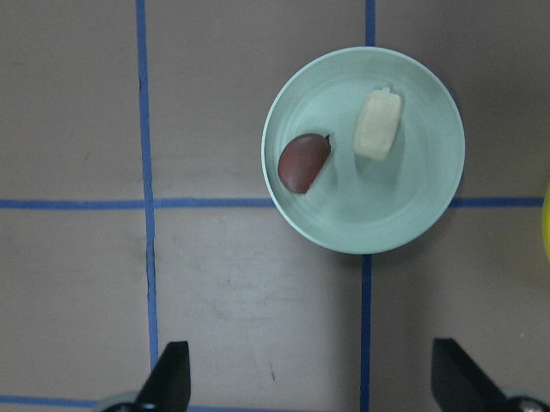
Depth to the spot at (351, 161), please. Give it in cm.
41.6
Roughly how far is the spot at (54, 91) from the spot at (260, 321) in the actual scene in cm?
34.2
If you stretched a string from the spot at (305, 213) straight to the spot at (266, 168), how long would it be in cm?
6.3
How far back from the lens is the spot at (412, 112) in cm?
40.5
